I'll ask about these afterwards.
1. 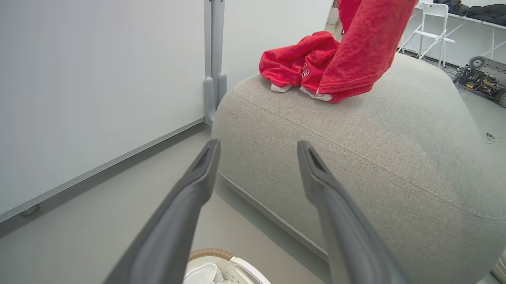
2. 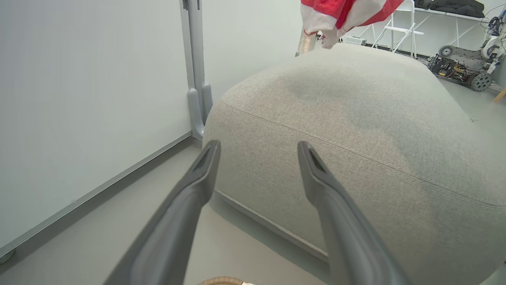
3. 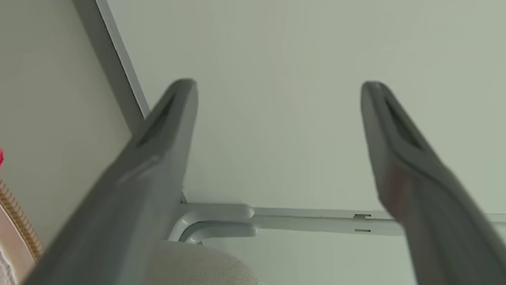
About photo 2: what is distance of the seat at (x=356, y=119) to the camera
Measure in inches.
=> It's 12.9 inches away.
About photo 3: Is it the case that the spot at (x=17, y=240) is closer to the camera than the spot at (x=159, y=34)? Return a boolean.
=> true
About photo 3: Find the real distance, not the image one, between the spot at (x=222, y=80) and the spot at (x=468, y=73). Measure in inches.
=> It's about 16.4 inches.
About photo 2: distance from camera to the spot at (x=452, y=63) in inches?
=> 83.2 inches from the camera.
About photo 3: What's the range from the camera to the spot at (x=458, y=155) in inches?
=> That's 30.0 inches.
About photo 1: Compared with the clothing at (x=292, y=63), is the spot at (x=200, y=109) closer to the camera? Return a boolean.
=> false
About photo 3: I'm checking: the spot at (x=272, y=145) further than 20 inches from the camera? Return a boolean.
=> true
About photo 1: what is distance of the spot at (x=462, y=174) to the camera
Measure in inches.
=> I'd estimate 10.6 inches.
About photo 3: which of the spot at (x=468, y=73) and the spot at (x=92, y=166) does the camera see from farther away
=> The farther one is the spot at (x=92, y=166).
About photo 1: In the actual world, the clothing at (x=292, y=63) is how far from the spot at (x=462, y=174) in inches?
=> About 13.0 inches.
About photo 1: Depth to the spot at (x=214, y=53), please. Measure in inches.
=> About 26.5 inches from the camera.
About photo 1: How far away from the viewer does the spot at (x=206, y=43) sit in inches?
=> Depth: 24.6 inches.
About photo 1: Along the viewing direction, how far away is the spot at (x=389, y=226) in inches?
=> It's 11.1 inches away.
